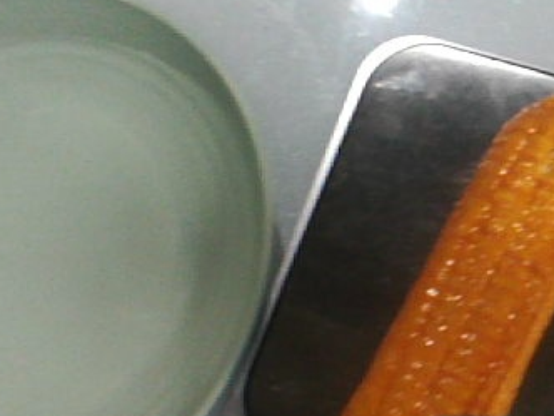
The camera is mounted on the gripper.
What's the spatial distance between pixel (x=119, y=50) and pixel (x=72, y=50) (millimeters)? 20 mm
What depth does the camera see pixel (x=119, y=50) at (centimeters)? 32.2 cm
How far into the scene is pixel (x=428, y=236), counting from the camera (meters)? 0.260 m
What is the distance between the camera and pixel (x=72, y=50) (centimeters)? 32.7 cm
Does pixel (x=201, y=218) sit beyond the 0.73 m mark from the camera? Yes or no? no
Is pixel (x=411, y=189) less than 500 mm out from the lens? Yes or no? yes
